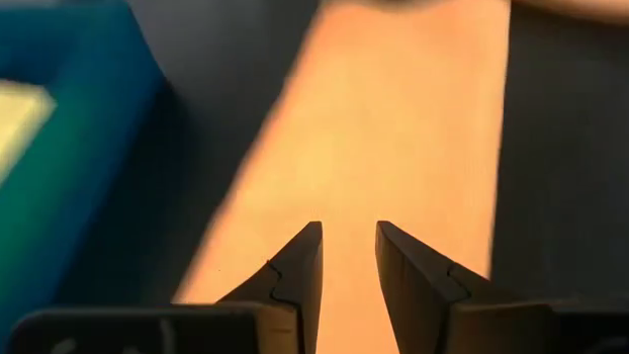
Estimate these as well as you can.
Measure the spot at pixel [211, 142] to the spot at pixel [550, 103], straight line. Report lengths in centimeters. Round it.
~24 centimeters
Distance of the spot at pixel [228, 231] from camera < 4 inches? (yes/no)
No
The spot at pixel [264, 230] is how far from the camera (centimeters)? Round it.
Maybe 20 centimeters.
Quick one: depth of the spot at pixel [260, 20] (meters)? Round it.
About 0.32 meters from the camera.
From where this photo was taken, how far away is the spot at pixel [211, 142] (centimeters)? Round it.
Roughly 25 centimeters.
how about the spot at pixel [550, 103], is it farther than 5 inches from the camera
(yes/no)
Yes
